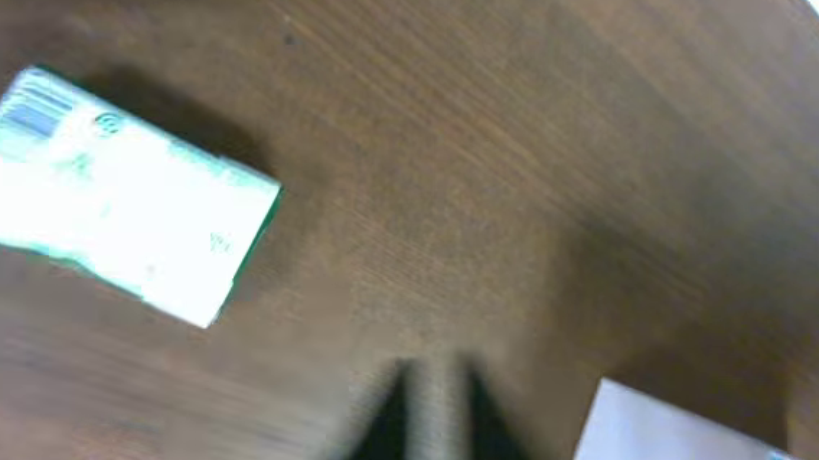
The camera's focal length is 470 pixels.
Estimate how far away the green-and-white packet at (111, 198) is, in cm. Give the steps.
Actual span ≈ 5.3 cm
Edges: (79, 267), (148, 124)
Span in the image = √((148 - 79)² + (267 - 124)²) = 159 px
Depth = focal length · actual span / span in the image = 470 · 5.3 / 159 = 15.7 cm
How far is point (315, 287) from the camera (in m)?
0.21
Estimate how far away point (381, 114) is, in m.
0.22
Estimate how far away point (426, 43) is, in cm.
23.0
